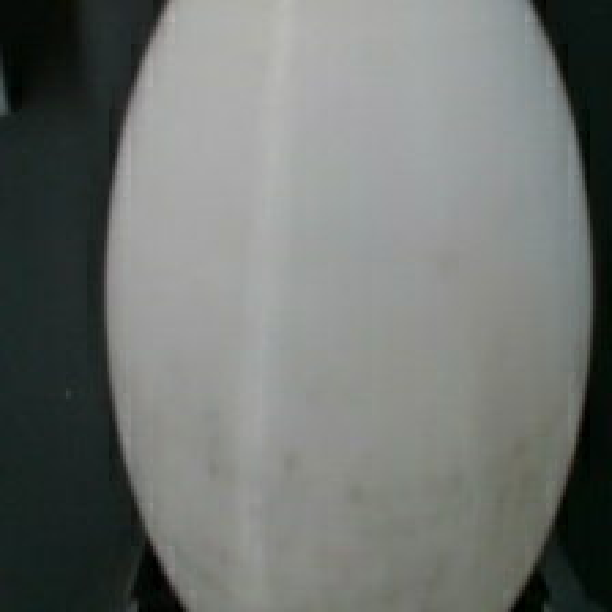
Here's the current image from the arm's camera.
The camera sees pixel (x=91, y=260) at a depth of 95 mm.
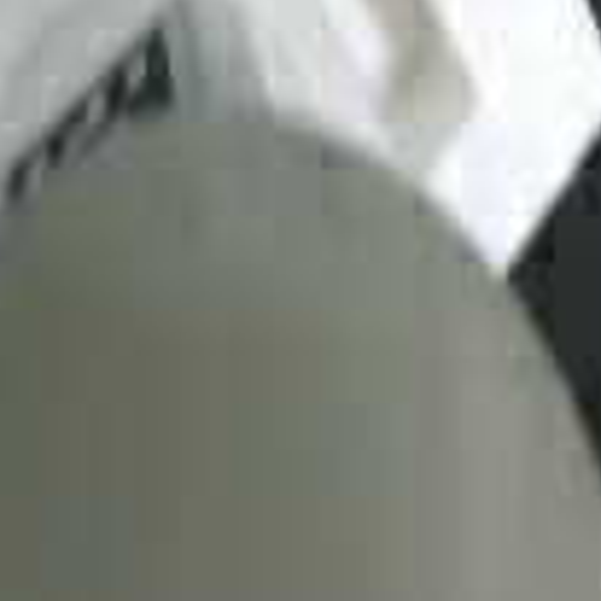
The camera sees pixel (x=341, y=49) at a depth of 121 mm.
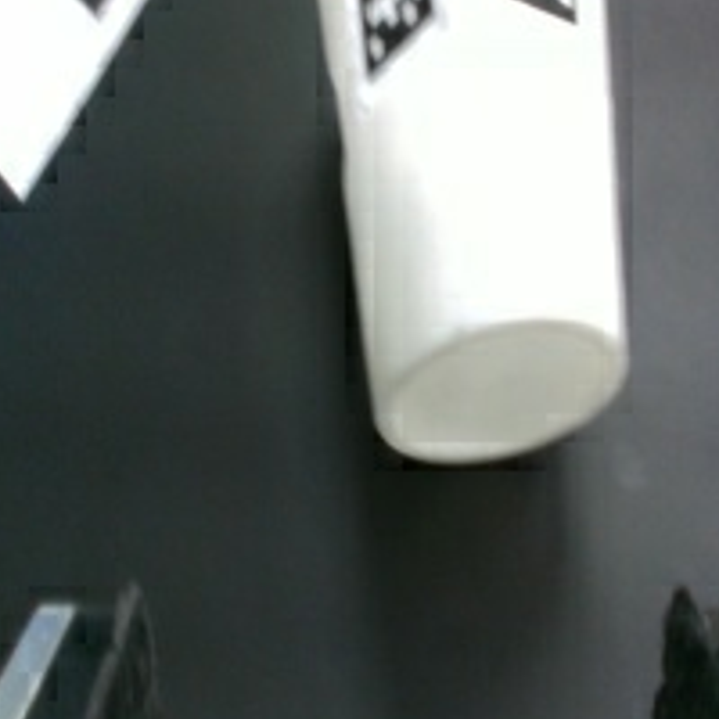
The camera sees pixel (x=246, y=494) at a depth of 176 mm.
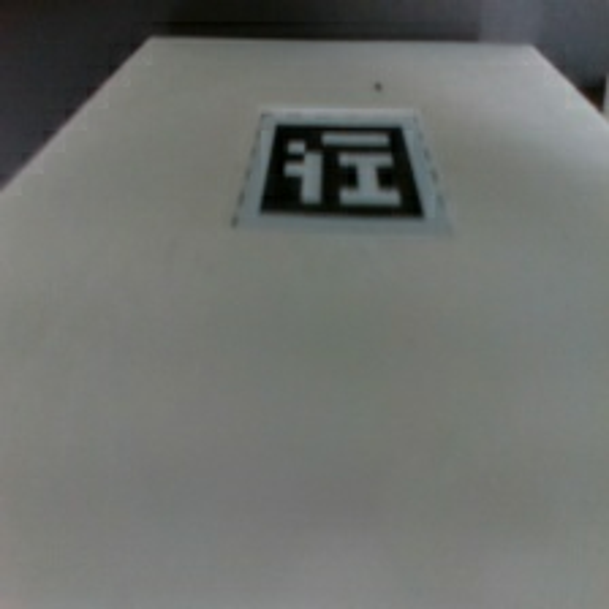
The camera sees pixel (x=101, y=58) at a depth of 107 mm.
